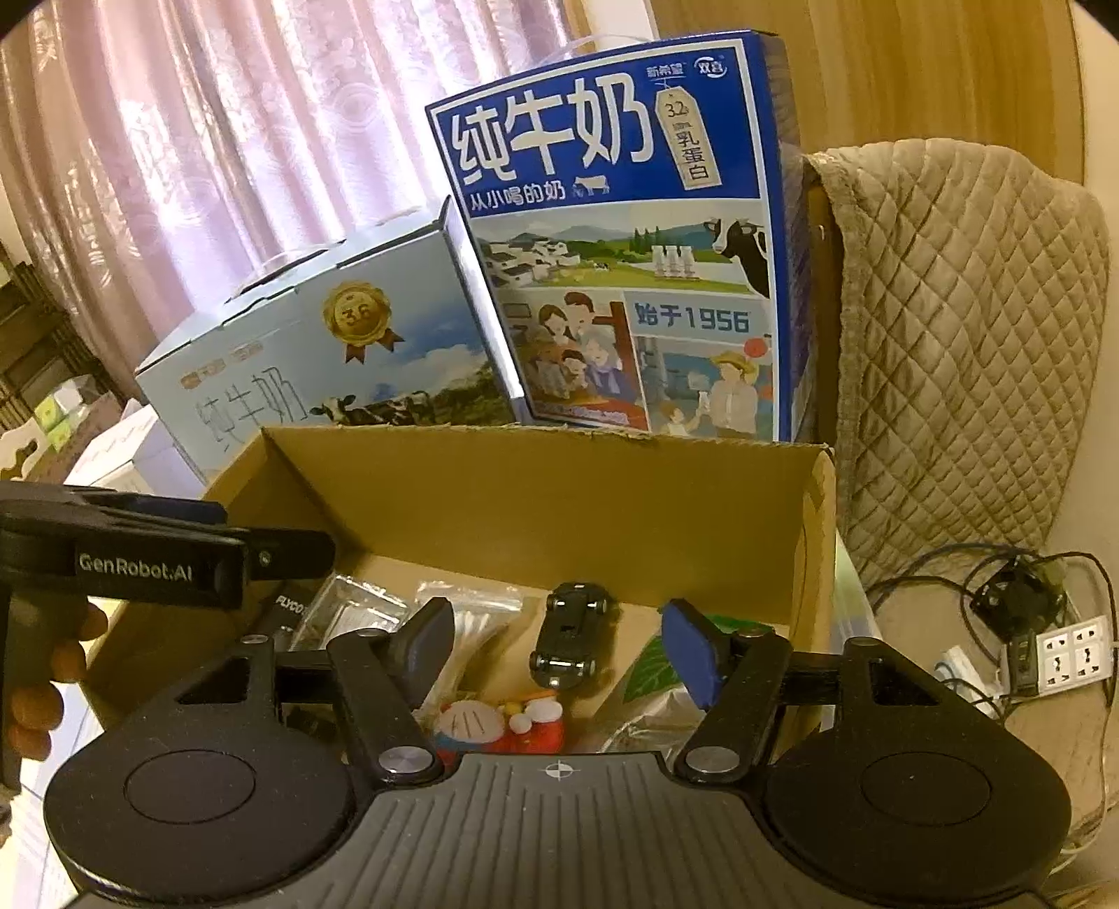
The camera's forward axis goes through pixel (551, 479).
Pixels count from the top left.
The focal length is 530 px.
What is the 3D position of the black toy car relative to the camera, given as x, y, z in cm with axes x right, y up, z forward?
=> (0.4, -8.0, 27.3)
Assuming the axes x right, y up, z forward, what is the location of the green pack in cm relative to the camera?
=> (4.4, -8.9, 23.4)
